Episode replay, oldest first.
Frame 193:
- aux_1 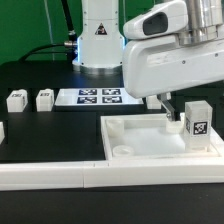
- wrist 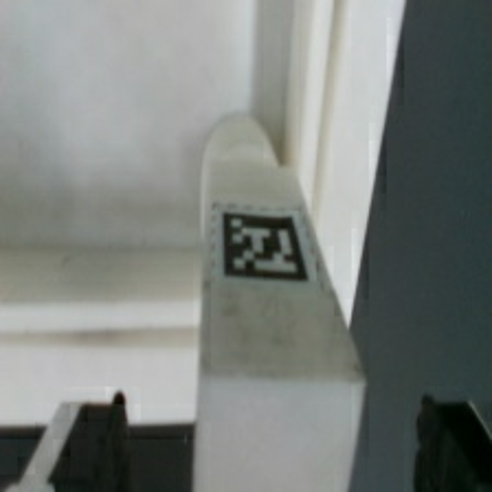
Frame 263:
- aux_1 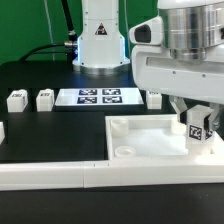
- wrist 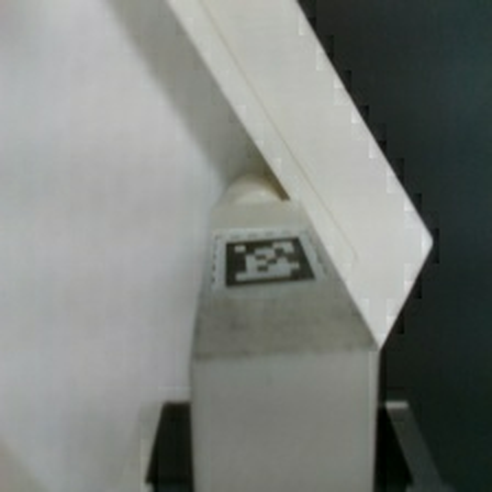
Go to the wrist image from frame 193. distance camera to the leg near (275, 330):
2.9 in
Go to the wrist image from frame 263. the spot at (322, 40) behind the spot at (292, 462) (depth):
3.1 in
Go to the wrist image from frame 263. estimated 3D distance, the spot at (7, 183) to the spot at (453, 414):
8.0 in
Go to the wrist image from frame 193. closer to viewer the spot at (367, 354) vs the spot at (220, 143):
The spot at (220, 143)
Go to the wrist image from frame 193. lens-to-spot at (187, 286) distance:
5.6 in
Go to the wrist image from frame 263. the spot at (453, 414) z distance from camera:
6.6 in
